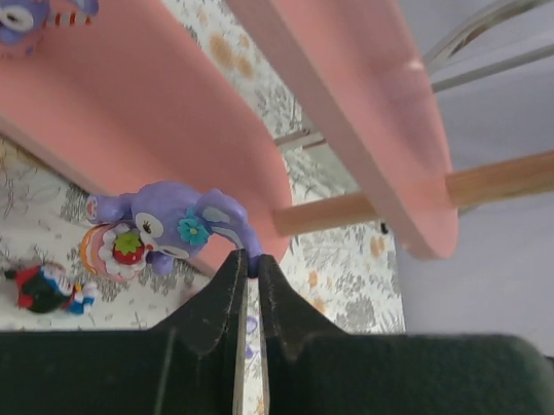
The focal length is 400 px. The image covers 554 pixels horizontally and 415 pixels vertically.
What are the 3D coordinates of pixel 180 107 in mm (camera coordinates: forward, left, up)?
(328, 79, 82)

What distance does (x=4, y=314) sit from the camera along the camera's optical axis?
21.6 centimetres

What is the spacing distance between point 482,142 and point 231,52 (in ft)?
1.840

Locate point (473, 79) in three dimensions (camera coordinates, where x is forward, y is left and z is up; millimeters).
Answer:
(754, -358, 234)

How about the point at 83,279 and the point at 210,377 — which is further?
the point at 83,279

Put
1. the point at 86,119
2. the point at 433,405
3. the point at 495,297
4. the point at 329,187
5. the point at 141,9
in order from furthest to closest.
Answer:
the point at 495,297, the point at 329,187, the point at 141,9, the point at 86,119, the point at 433,405

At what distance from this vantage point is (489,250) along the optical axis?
29.63 inches

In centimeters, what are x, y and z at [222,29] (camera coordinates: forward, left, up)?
(45.5, 6.2, 20.2)

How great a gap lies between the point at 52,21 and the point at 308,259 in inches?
15.04

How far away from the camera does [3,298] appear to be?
0.712 feet

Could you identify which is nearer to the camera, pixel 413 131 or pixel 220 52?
pixel 413 131

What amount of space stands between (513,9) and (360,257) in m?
0.396

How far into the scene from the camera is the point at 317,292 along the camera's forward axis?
0.516 m

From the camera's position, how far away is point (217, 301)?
96 millimetres

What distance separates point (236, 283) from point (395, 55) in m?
0.210

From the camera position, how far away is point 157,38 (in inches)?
12.67

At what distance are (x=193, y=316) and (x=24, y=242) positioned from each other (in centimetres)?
19.9

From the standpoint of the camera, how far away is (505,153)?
768mm

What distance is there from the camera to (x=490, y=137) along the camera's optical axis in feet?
2.582

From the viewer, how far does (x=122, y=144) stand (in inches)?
10.78

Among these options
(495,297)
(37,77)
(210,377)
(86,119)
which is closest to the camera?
(210,377)

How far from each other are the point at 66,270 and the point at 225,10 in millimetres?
353
